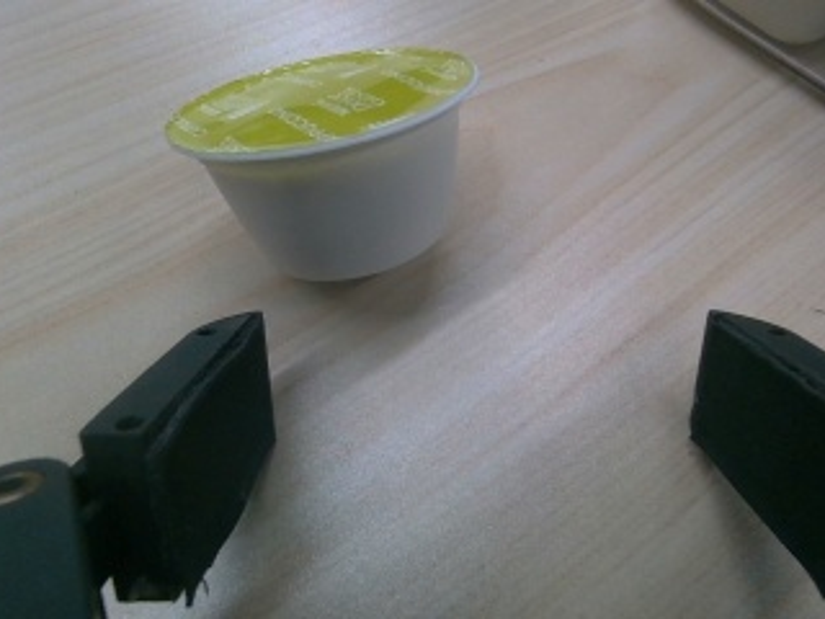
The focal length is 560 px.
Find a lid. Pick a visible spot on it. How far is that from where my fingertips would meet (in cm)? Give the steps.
Where the fingertips would meet: at (475, 346), depth ≈ 11.4 cm
Lid: at (323, 104), depth ≈ 9.0 cm
Ahead = object depth - fingertip depth = 9.0 - 11.4 = -2.4 cm
Right of the fingertips ≈ -2.6 cm
Down from the fingertips ≈ -4.1 cm
Straight-line distance = √(ahead² + right² + down²) = √((-2.4)² + (-2.6)² + (-4.1)²) = 5.4 cm
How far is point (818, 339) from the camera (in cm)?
11.6
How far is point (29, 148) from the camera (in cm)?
14.3
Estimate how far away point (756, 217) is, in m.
0.131
